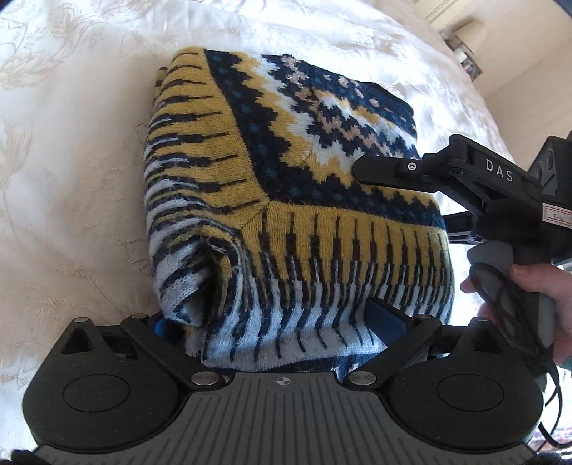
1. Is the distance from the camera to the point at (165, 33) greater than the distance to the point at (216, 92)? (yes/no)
Yes
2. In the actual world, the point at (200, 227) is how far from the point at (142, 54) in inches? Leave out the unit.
5.4
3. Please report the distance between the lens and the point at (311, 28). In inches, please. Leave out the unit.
10.0
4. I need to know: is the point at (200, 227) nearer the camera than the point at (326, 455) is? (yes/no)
No
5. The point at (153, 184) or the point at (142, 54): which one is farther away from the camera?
point at (142, 54)
